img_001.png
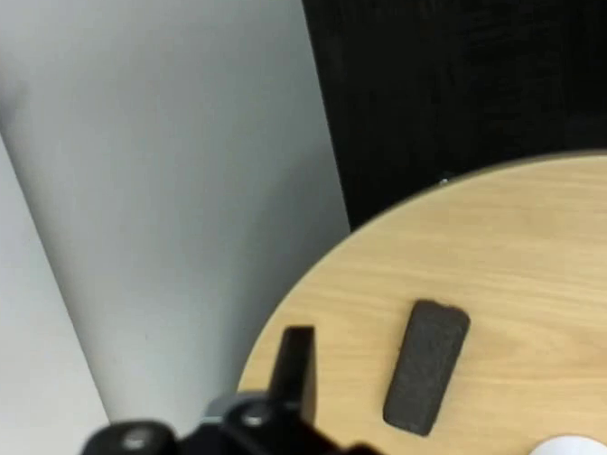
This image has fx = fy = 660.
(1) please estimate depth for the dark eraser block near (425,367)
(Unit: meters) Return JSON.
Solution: {"estimate_m": 0.579}
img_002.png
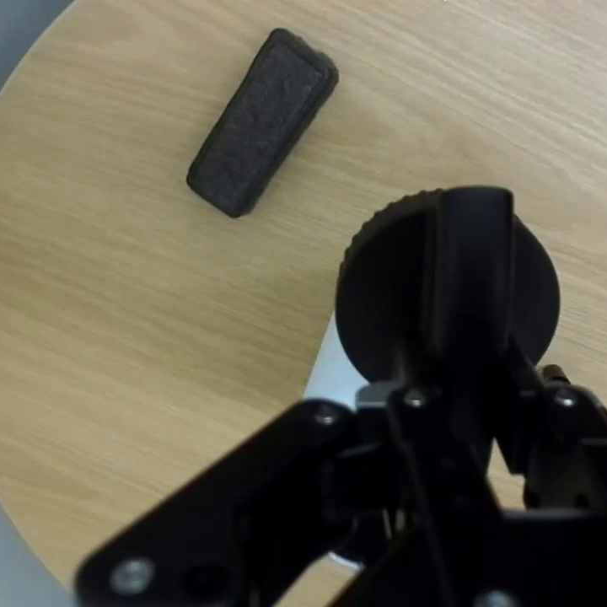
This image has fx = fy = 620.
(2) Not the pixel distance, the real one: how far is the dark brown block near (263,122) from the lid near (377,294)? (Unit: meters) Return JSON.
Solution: {"estimate_m": 0.268}
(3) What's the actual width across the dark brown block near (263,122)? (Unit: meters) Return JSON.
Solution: {"estimate_m": 0.051}
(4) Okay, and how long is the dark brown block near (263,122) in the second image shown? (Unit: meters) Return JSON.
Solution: {"estimate_m": 0.125}
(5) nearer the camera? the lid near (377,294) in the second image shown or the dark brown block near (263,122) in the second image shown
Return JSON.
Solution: {"estimate": "lid"}
